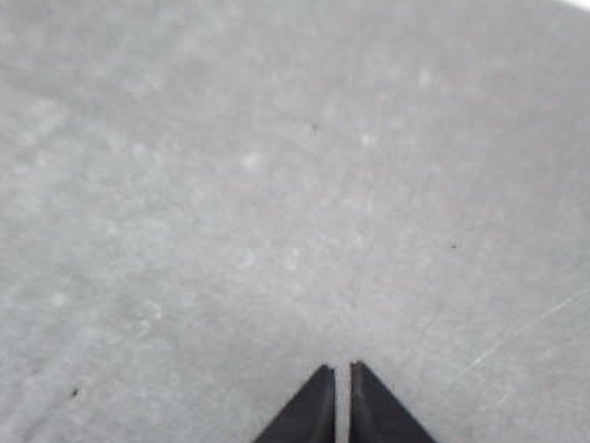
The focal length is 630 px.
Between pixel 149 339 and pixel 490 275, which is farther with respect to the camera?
pixel 490 275

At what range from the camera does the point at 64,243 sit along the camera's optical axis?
1.241 feet

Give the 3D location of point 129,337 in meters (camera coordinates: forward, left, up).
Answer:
(0.346, 0.089, -0.063)

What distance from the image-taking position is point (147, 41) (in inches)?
19.51

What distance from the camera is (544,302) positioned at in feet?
1.281

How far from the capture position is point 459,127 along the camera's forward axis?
0.482 m

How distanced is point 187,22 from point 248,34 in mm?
49

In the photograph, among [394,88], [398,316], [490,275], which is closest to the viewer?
[398,316]

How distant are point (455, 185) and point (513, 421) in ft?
0.562

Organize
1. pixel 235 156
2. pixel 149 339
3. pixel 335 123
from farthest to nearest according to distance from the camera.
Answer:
pixel 335 123, pixel 235 156, pixel 149 339

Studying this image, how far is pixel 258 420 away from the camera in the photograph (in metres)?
0.326

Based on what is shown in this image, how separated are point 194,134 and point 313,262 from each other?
0.422ft

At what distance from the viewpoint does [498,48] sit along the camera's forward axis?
0.549m

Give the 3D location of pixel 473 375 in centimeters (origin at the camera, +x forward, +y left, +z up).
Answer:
(35.4, -10.2, -8.8)

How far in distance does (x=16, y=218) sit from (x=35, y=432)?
0.132 m

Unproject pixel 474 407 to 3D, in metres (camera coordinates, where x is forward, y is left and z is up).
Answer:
(0.343, -0.100, -0.104)

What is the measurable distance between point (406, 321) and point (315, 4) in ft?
1.022

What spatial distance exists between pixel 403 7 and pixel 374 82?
0.112m

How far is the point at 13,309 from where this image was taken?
0.349 meters

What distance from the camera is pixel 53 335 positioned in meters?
0.343

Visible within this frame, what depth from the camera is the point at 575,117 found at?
50.4cm

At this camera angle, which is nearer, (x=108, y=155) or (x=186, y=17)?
(x=108, y=155)

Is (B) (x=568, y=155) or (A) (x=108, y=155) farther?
(B) (x=568, y=155)
